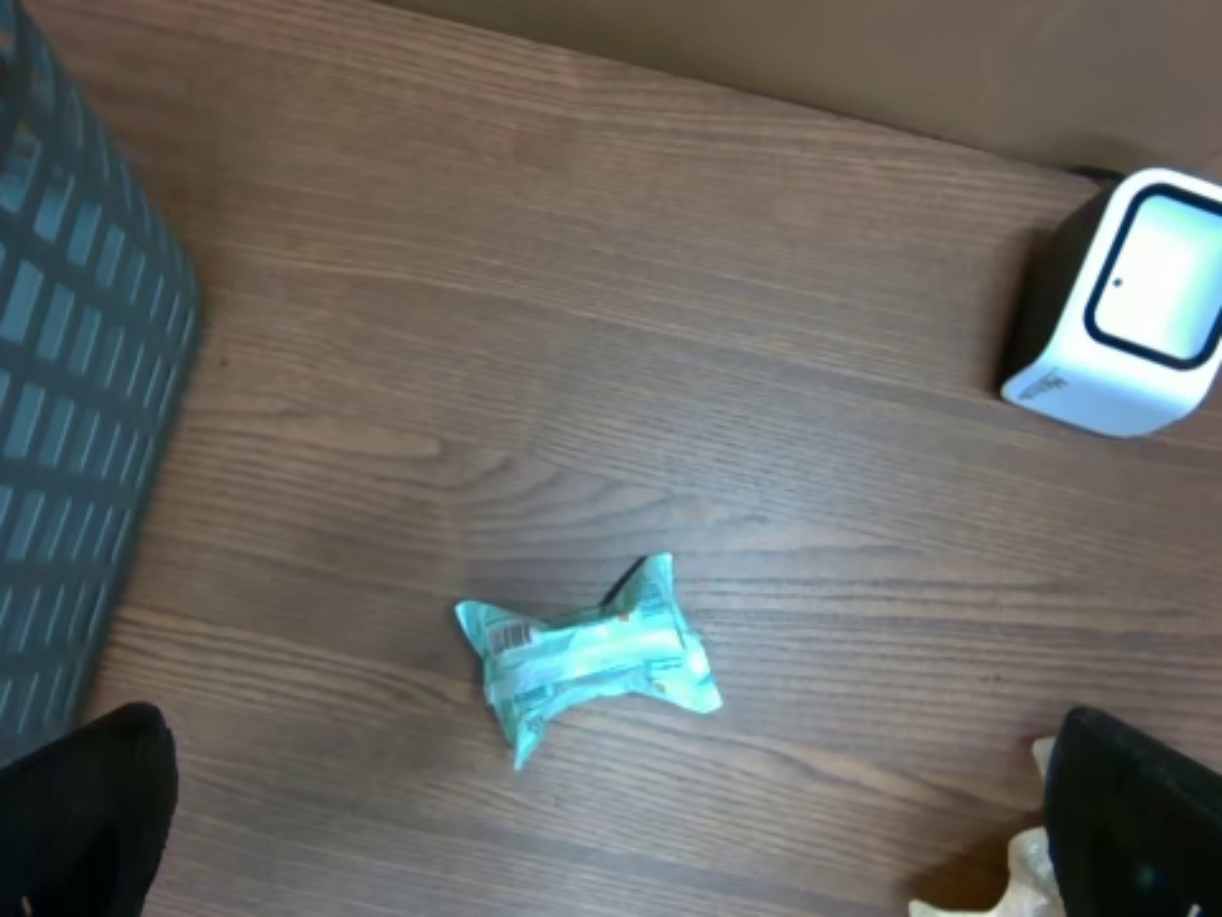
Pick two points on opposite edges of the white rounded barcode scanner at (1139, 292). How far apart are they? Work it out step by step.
Actual size ≈ 14.0 cm
Edge pixels: (1085, 429), (1186, 176)
Size in the image = √((1186 − 1085)² + (429 − 176)²) = 272 px
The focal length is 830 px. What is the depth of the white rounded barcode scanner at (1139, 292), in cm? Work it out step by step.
Distance from the camera = focal length × actual size ÷ size in the image = 830 × 14.0 ÷ 272 = 42.7 cm
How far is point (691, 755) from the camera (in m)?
0.45
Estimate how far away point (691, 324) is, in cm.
48.2
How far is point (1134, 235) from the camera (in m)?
0.42
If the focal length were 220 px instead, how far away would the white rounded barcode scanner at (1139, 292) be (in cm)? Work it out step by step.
Distance from the camera = focal length × actual size ÷ size in the image = 220 × 14.0 ÷ 272 = 11.3 cm
